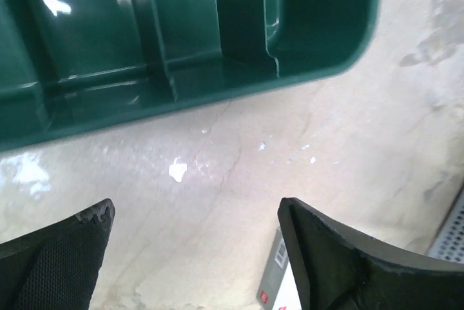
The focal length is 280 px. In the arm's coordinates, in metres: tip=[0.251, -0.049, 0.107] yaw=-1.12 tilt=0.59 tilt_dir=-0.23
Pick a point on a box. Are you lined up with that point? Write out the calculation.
Box: at (277, 292)
Spot straight below the gripper: (161, 148)
Gap right in the picture: about 0.118 m
Gap up in the picture: about -0.186 m
Picture right, in the arm's axes = (cos(yaw), sin(yaw)) = (cos(-1.12), sin(-1.12)) = (0.436, -0.900)
Picture up, in the arm's axes = (-sin(yaw), cos(yaw)) = (0.900, 0.436)
Move = gap right * picture right + gap up * picture up = 0.118 * (0.436, -0.900) + (-0.186) * (0.900, 0.436) = (-0.116, -0.187) m
New position = tip + move = (0.251, -0.049) + (-0.116, -0.187) = (0.135, -0.236) m
Distance to move = sqrt((-0.116)^2 + (-0.187)^2) = 0.220 m
Lined up (within 0.02 m)? 0.220 >= 0.02, so no
